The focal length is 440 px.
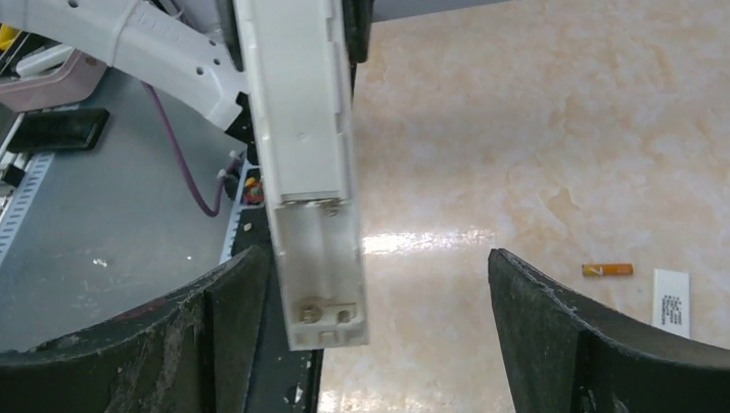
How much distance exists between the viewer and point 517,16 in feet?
1.914

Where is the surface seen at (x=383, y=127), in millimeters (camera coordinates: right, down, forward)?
(25, -100, 558)

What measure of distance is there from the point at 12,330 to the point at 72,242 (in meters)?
0.120

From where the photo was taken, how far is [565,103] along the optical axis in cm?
50.0

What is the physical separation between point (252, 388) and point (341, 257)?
0.353 meters

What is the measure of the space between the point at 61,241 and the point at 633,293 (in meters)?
0.689

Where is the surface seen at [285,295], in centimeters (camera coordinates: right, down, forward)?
(-2.8, 3.1, 15.8)

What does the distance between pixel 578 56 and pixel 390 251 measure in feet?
1.097

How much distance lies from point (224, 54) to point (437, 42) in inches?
12.19

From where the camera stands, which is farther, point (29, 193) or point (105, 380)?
point (29, 193)

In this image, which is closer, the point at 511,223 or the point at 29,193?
the point at 511,223

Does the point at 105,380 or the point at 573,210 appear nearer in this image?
the point at 105,380

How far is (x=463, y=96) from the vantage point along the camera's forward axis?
1.791 ft

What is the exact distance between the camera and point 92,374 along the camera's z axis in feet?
0.210

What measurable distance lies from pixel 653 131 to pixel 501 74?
187mm

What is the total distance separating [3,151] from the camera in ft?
2.403

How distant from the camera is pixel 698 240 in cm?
39.2

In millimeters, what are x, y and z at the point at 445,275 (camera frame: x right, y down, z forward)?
(82, 70, 448)

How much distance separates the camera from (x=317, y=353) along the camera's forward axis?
45.7cm

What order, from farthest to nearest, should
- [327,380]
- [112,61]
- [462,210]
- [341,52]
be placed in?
[462,210]
[327,380]
[112,61]
[341,52]

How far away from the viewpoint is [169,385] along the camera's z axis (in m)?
0.086

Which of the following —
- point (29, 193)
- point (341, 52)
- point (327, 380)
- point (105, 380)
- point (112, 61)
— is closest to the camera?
point (105, 380)

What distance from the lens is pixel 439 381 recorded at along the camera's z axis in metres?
0.403
